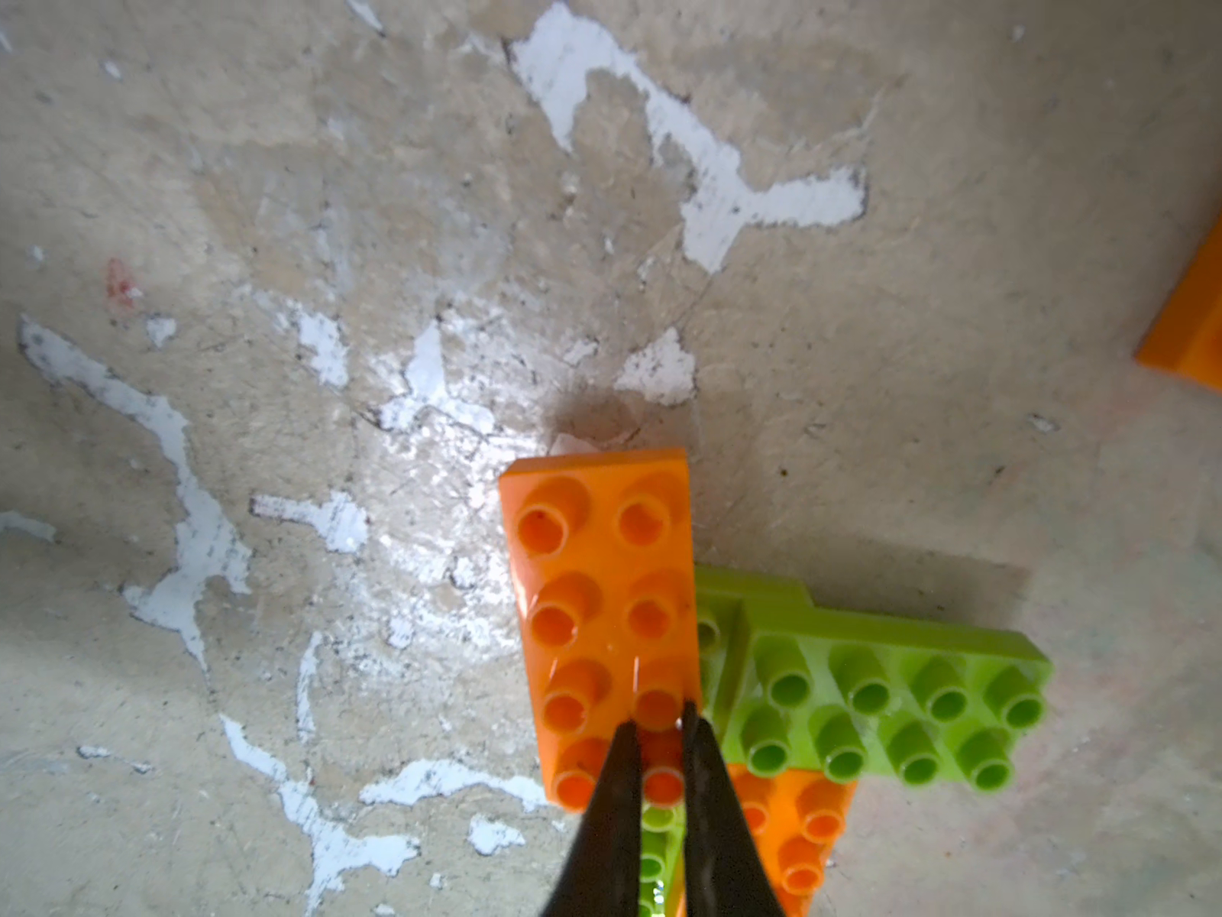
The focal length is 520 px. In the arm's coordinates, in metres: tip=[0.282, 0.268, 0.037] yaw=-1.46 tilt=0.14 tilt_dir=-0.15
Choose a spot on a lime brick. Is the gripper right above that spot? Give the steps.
Lime brick: at (887, 707)
Spot straight below the gripper: (660, 751)
Offset right in the picture ≈ 0.041 m
Offset up in the picture ≈ 0.008 m
Picture right, in the arm's axes = (cos(yaw), sin(yaw)) = (cos(-1.46), sin(-1.46)) = (0.111, -0.994)
Picture up, in the arm's axes = (-sin(yaw), cos(yaw)) = (0.994, 0.111)
Move = offset right * picture right + offset up * picture up = 0.041 * (0.111, -0.994) + 0.008 * (0.994, 0.111) = (0.013, -0.040) m
New position = tip + move = (0.282, 0.268) + (0.013, -0.040) = (0.295, 0.228) m
Distance to move = sqrt(0.013^2 + (-0.040)^2) = 0.042 m
Lined up (within 0.02 m)? 0.042 >= 0.02, so no
